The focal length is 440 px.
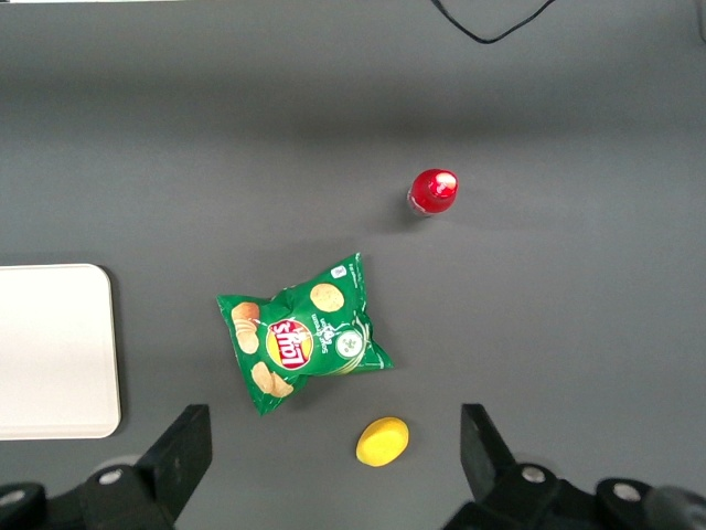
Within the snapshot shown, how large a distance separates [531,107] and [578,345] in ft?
1.094

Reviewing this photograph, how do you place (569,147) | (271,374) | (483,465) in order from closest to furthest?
(483,465) < (271,374) < (569,147)

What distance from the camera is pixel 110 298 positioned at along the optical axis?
607 mm

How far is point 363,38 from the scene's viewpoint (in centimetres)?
58.2

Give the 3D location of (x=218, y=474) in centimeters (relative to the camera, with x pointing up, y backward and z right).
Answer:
(-31.2, -64.6, -20.7)

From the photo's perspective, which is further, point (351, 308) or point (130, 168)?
point (130, 168)

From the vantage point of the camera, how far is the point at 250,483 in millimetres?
633

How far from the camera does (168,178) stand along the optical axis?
59.8cm

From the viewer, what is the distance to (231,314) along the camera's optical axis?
0.572 metres

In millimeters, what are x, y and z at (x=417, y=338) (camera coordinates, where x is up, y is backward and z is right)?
(-107, -613, 81)

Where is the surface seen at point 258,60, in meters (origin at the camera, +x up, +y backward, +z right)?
(0.268, -0.585, -0.135)

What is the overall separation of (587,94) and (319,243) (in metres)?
0.412

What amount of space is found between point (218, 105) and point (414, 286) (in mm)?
360

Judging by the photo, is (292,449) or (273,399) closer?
(273,399)

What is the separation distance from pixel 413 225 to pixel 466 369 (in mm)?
216

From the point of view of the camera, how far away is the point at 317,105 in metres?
0.590

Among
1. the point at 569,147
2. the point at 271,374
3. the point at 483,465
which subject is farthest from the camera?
the point at 569,147

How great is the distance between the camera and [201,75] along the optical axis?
1.925 ft

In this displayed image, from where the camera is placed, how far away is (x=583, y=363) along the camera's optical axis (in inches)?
24.32

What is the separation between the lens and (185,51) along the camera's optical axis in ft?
1.917

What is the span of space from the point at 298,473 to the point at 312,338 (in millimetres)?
234

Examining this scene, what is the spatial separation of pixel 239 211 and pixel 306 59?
0.222 metres
